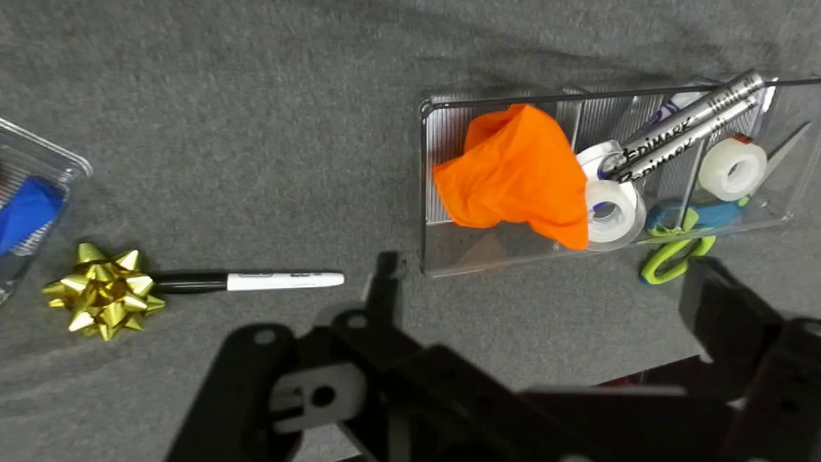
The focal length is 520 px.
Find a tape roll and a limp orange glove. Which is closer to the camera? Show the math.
Tape roll: pixel (733, 164), depth ≈ 44.6 cm
Limp orange glove: pixel (513, 181), depth ≈ 34.6 cm
Depths: 34.6 < 44.6
Closer: limp orange glove
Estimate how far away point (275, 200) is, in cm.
37.5
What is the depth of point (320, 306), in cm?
43.3
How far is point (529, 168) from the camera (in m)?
0.335
